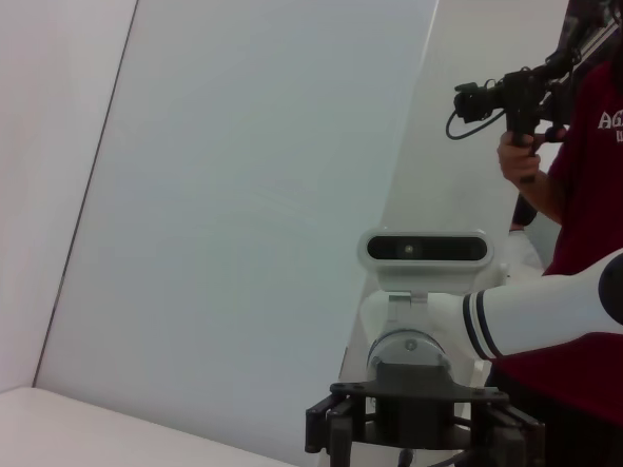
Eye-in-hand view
For the spot at [479, 6] and the spot at [430, 407], which is farther from the camera?
the spot at [479, 6]
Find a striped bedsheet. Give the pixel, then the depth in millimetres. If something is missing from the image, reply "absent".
absent
From the camera, how far is the spot at [403, 220]?
1914 millimetres
